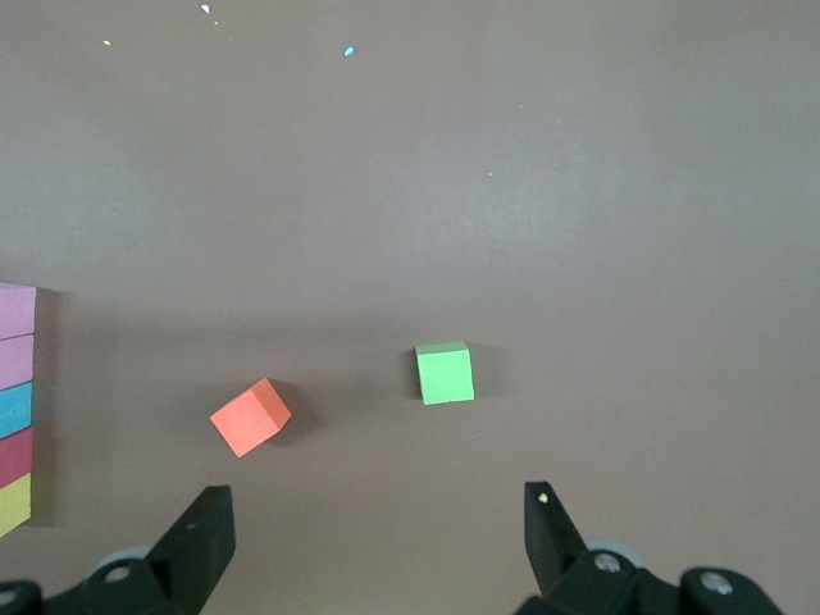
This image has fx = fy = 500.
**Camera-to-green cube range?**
56.5 centimetres

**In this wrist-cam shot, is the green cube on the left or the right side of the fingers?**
right

